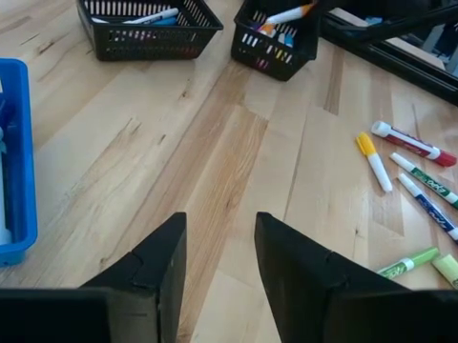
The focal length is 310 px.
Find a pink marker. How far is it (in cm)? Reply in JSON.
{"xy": [382, 129], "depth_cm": 40.6}
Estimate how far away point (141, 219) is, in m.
0.25
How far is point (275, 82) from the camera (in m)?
0.42
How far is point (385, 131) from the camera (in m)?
0.41
